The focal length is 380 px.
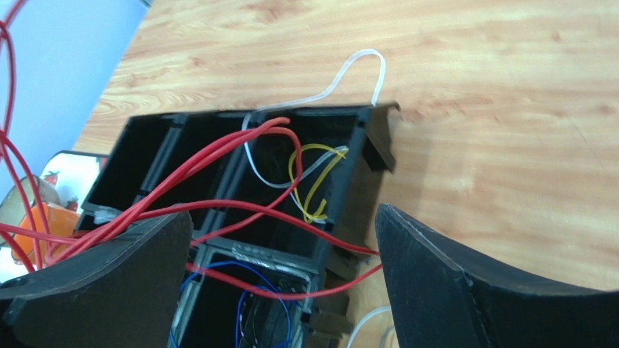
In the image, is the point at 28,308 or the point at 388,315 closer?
the point at 28,308

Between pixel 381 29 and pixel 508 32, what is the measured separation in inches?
5.43

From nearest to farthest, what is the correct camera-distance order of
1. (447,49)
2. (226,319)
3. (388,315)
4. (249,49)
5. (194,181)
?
(388,315), (226,319), (447,49), (194,181), (249,49)

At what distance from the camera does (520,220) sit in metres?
0.296

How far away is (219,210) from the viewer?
336 millimetres

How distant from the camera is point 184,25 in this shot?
0.716 metres

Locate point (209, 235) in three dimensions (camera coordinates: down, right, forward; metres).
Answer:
(0.055, -0.090, 0.329)

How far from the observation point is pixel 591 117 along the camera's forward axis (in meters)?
0.303

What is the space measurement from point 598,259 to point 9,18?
91.7 centimetres

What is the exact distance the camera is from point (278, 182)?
393 millimetres

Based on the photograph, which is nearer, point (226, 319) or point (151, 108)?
point (226, 319)

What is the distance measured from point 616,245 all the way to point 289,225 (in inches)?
10.20

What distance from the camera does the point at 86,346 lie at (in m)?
0.071

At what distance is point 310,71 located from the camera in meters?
0.482

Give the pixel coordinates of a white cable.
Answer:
[345,68]

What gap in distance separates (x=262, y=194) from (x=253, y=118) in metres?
0.077

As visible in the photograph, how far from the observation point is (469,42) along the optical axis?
385 mm

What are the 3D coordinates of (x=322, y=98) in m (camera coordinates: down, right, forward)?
(-0.091, 0.015, 0.451)
